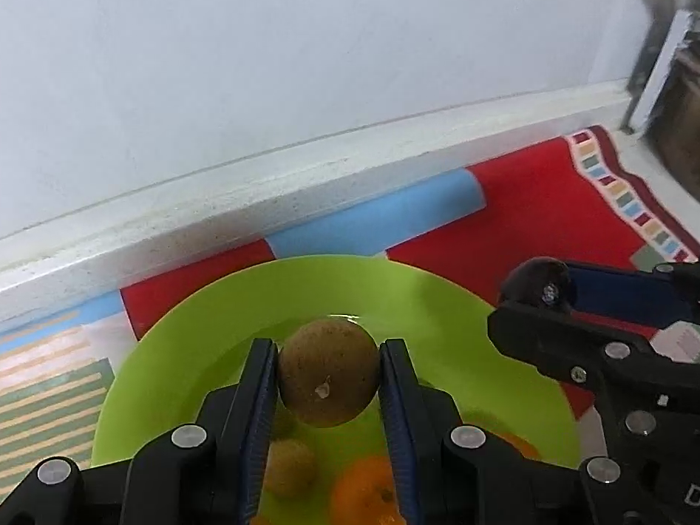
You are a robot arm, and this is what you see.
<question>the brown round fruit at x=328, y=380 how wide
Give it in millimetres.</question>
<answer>25 millimetres</answer>
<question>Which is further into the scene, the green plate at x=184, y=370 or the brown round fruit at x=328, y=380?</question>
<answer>The green plate</answer>
